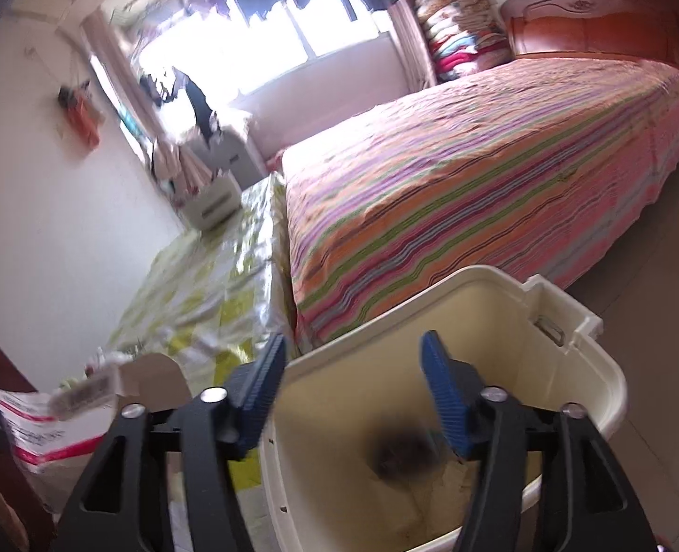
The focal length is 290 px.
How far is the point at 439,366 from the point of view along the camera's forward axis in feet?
0.297

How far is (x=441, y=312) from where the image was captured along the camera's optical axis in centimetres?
22.0

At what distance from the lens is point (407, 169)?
0.440 meters

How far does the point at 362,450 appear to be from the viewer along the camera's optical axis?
0.238 metres

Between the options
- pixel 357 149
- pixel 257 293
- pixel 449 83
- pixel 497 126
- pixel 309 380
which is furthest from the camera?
pixel 449 83

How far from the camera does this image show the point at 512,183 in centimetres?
37.8

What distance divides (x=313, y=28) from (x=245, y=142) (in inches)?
57.48

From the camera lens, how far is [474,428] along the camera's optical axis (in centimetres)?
6.3

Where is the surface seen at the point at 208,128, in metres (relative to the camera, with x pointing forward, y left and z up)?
(1.740, 0.970, 1.054)

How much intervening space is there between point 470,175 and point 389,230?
0.150 m

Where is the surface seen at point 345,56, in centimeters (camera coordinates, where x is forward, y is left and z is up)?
(223.6, -3.1, 215.5)

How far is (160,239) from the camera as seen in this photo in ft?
4.531

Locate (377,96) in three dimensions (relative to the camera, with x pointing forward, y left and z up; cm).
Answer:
(248.9, -36.2, 181.1)

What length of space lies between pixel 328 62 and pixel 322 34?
34.5 cm

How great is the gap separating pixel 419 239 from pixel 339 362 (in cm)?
23.1

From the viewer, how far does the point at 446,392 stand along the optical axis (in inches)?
3.20

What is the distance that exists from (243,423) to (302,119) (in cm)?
289.8

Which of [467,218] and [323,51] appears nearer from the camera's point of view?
[467,218]

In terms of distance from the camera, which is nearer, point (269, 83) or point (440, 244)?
point (440, 244)

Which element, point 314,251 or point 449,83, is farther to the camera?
point 449,83

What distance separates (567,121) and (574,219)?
0.199 meters

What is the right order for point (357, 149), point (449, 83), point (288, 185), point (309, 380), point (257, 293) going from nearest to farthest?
1. point (309, 380)
2. point (257, 293)
3. point (357, 149)
4. point (288, 185)
5. point (449, 83)

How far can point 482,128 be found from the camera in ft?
1.537
